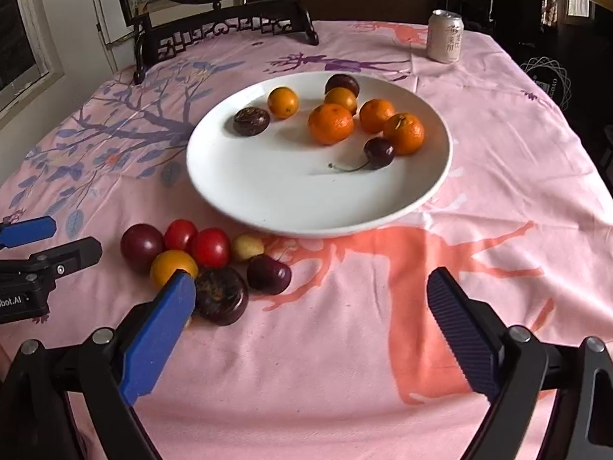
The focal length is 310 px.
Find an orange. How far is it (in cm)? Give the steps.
Pixel: (329, 120)
Opposite edges: (311, 134), (349, 112)
Size in the image = sqrt((349 - 311)^2 + (134 - 112)^2) = 44 px
Real size: about 4.3 cm
Distance from the camera = focal length * real size / size in the image = 310 * 4.3 / 44 = 30.3 cm
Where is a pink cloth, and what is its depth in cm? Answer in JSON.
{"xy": [335, 395], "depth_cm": 15.1}
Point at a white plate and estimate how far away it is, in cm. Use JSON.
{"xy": [271, 180], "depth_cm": 27.9}
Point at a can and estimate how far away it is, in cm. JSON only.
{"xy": [445, 26], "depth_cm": 43.4}
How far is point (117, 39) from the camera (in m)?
1.21
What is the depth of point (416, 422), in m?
0.13
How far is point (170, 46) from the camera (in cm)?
56.4
